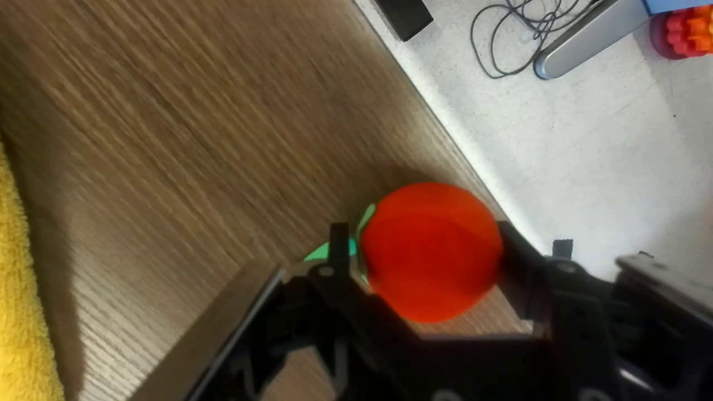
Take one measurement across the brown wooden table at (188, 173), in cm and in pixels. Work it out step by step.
Real span: about 16.3 cm
Edges: (28, 213), (430, 114)
Span in the image = sqrt((430 - 28)^2 + (213 - 114)^2) = 414 px
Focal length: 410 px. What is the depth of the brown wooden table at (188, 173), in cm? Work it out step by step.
Depth = focal length * real span / span in the image = 410 * 16.3 / 414 = 16.1 cm
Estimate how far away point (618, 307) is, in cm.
10.4
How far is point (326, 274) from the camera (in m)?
0.115
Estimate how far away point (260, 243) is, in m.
0.174
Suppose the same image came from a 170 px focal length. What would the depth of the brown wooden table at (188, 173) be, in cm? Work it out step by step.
Depth = focal length * real span / span in the image = 170 * 16.3 / 414 = 6.7 cm
